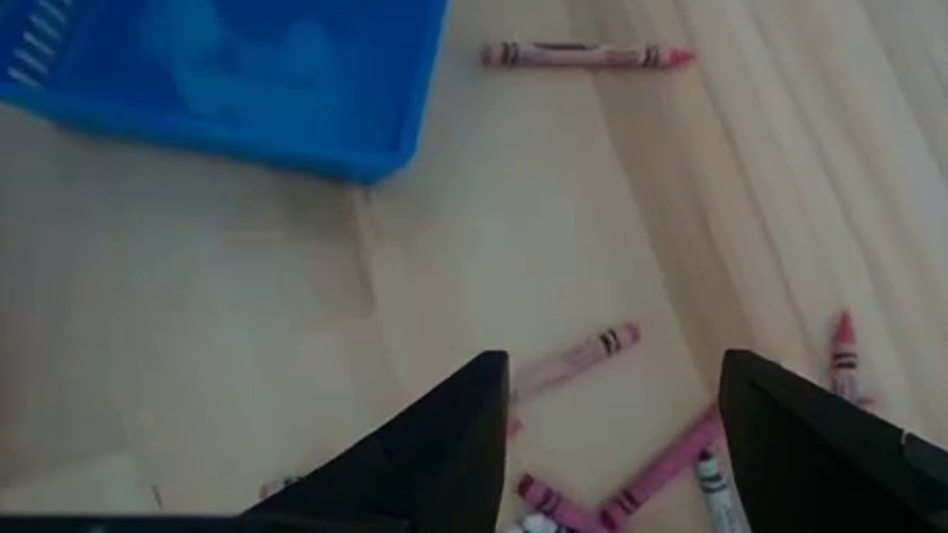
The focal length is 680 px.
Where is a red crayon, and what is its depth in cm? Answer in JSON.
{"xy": [511, 52], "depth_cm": 27.8}
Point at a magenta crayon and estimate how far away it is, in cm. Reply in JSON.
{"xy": [677, 459], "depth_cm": 25.4}
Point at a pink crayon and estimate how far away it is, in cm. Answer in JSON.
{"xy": [538, 492], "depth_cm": 24.5}
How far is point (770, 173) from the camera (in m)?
0.292
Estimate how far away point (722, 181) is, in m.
0.287
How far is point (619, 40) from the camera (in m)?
0.293
